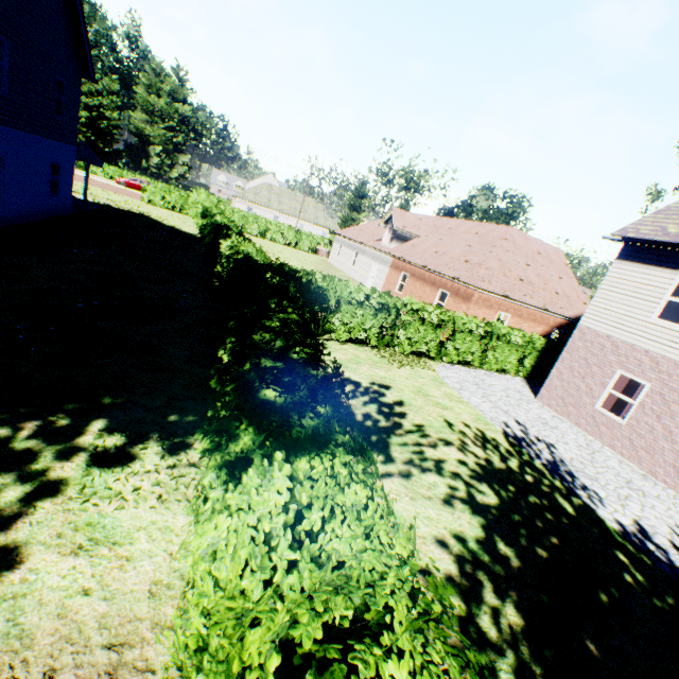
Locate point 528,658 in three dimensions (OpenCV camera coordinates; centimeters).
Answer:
(227, 382, 407)

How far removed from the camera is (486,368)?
16.8 metres

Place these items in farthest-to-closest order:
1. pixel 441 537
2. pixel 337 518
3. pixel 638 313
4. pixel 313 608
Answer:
pixel 638 313 → pixel 441 537 → pixel 337 518 → pixel 313 608

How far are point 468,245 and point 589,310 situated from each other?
11.6 meters

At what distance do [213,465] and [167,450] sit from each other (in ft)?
11.0

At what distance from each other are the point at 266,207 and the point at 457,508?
6530cm

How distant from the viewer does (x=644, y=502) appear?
348 inches

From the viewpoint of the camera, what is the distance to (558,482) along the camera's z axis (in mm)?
8367

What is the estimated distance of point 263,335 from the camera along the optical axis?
525 cm

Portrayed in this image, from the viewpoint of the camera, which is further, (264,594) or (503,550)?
(503,550)

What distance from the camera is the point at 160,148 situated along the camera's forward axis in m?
71.9

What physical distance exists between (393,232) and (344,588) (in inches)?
1210

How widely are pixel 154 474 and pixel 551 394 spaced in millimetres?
14567

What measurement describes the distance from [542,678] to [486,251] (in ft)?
69.9

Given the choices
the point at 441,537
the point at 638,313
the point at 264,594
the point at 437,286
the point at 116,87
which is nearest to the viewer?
the point at 264,594

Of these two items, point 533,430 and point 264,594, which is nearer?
point 264,594

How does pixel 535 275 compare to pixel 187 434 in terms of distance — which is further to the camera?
pixel 535 275

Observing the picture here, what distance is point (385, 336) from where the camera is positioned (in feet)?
44.4

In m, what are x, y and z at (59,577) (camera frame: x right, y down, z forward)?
(-2.73, 2.32, 3.31)

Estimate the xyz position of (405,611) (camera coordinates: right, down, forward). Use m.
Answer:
(0.38, 1.57, 1.96)

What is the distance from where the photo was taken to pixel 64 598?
3170 millimetres

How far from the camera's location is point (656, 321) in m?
11.2

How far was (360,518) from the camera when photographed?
104 inches
